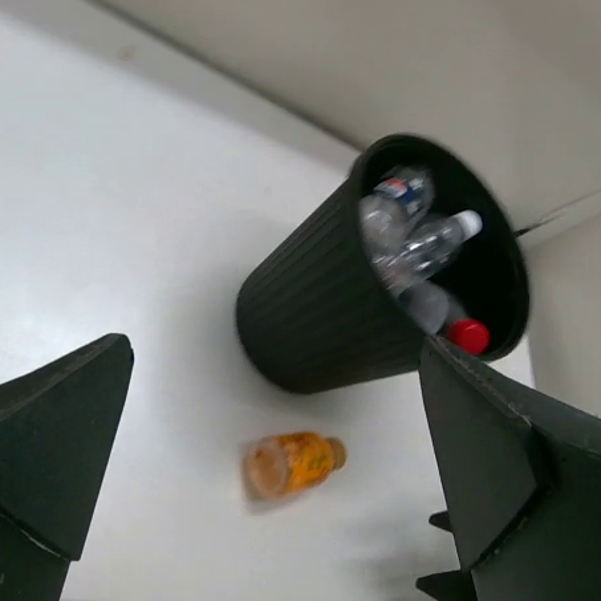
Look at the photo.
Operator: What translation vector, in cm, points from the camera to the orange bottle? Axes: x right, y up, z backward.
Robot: (-0.7, -18.3, -53.5)
